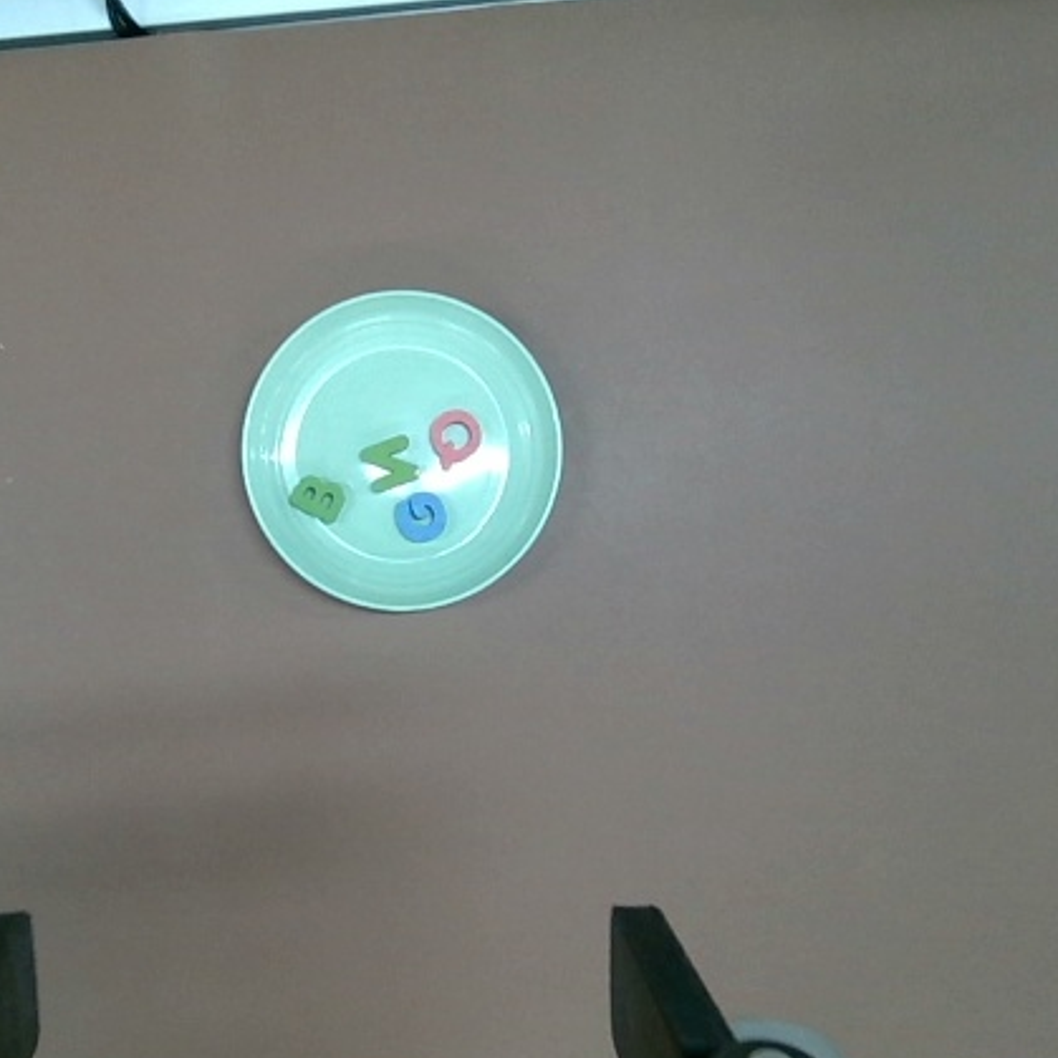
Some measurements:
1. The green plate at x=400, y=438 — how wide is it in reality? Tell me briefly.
Probably around 7.8 in.
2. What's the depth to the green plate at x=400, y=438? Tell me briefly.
Depth: 24.5 in.
